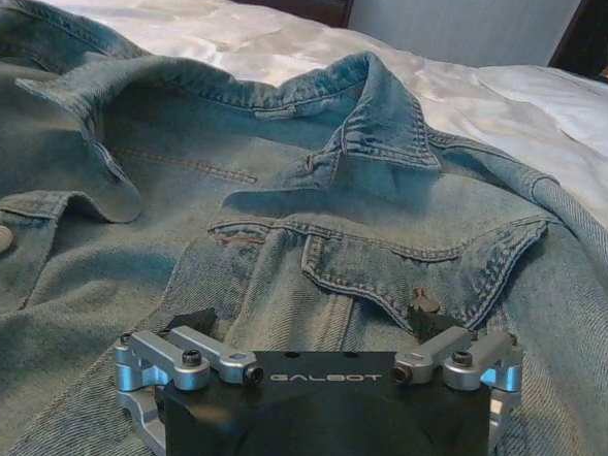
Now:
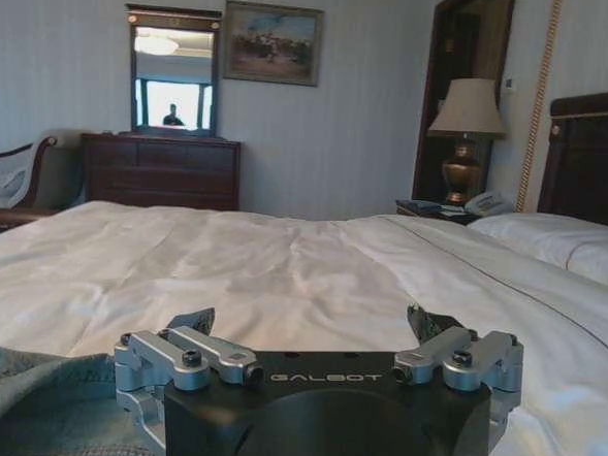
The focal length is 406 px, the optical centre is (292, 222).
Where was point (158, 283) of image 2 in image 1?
[277, 58]
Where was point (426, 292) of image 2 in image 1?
[601, 135]
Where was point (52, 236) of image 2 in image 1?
[159, 6]
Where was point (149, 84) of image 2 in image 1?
out of view
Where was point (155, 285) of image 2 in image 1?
[273, 60]
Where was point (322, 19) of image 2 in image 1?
out of view
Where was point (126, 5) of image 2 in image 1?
out of view
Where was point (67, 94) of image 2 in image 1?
out of view
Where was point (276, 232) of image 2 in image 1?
[398, 57]
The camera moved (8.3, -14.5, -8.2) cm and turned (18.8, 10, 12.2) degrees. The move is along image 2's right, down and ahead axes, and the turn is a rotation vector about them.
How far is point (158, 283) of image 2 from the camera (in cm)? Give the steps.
Match in image 1: (277, 58)
Lens distortion: small
Corrected for the turn = (277, 58) rotated by (-18.8, -10, -12.2) degrees = (189, 210)
Shift in y = 210 − 283 = -73 px
Pixels from centre = 210 − 222 = -12 px
Depth = (focal length × move down − pixels from centre × move ahead) / shift = (406 × (-14.5) − (-12) × (-8.2)) / (-73) = (-5887 − 98.4) / (-73) = -5985.4 / (-73) = 82.0 cm
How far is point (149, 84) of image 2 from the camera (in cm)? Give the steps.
Match in image 1: out of view, so can't triangulate
Depth by eye ≈ 333.1 cm
